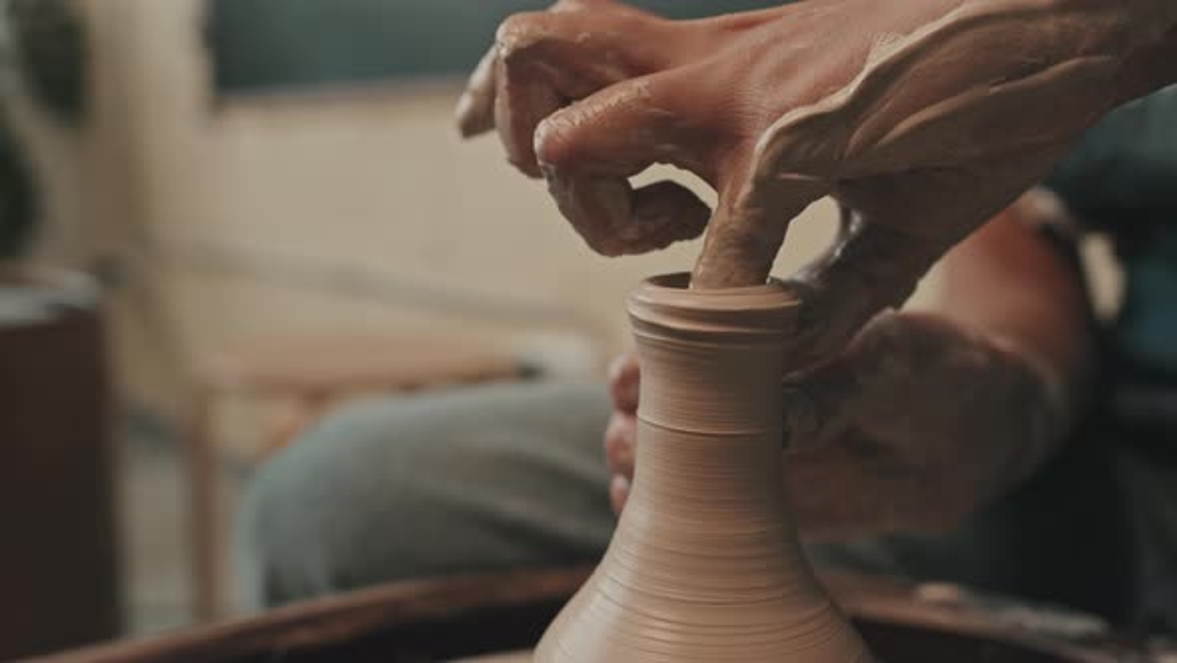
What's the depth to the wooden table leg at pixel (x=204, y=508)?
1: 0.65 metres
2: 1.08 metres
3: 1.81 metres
3

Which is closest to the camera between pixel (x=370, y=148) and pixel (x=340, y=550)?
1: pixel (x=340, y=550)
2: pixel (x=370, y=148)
1

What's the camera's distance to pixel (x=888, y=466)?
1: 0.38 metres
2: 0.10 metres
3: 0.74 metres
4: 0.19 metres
3

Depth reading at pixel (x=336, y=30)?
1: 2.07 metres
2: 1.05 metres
1

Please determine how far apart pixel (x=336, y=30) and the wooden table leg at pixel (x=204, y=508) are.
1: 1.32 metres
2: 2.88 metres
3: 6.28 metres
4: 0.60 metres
4

